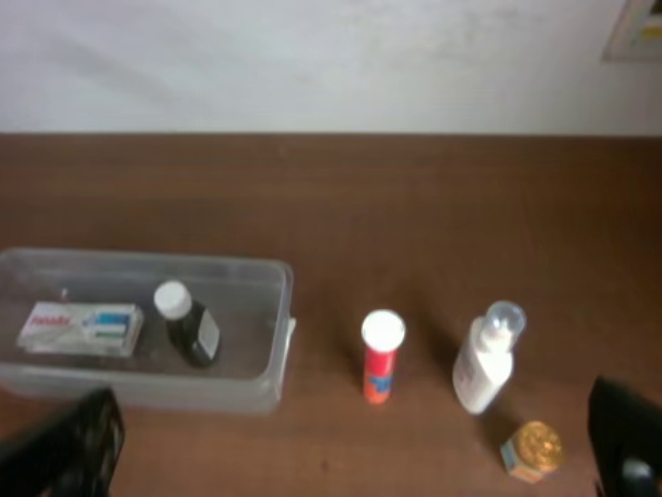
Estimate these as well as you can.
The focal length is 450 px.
Operator: the camera and point 184,309 more than 20 cm apart? Yes or no?
Robot: yes
Operator: What's the range from the camera to point 242,243? (Unit: cm)
Robot: 60.0 cm
Operator: Camera distance of point 505,162? (Unit: cm)
Robot: 67.9 cm
Operator: Distance from point 184,309 to point 397,329? (Unit: cm)
Robot: 20.0 cm
Operator: the depth at point 282,113? (Unit: cm)
Robot: 71.7 cm
Operator: If I'm looking through this camera, how far away is point 624,242? (Unit: cm)
Robot: 57.7 cm
Operator: For the log: distance between point 282,113 and point 242,243? (Unit: cm)
Robot: 24.3 cm
